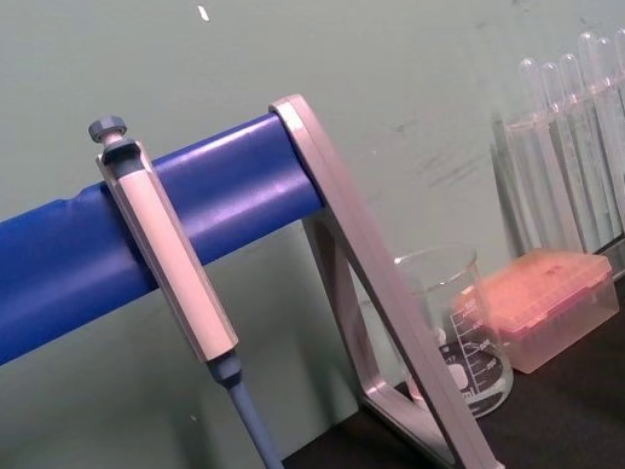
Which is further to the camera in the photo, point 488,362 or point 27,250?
point 488,362

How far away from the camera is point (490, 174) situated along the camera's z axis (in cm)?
52.7

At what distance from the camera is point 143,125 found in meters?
0.397

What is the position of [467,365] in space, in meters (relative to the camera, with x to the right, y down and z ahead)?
(0.128, 0.108, 0.387)

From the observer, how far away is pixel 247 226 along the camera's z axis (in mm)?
264

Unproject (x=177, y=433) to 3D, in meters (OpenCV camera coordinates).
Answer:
(-0.114, 0.168, 0.402)

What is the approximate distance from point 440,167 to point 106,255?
0.359 meters

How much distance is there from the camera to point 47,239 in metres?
0.242

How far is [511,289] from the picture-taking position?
0.461m

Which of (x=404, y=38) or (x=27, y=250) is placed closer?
(x=27, y=250)

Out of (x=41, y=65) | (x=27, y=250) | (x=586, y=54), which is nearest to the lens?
(x=27, y=250)

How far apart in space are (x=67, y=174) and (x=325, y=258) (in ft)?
0.706

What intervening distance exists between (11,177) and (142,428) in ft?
0.727

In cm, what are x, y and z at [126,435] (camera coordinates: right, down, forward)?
(-15.0, 16.2, 38.4)

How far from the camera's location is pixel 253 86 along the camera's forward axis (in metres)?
0.426

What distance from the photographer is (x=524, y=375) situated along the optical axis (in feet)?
1.377

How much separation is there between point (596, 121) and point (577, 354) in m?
0.291

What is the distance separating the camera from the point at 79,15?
36.8 cm

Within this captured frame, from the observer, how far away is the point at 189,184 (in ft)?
0.849

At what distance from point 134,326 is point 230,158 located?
0.180 metres

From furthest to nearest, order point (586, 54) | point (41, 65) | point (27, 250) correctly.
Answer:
point (586, 54)
point (41, 65)
point (27, 250)

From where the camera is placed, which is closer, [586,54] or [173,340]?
[173,340]

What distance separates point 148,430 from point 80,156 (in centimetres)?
22.8
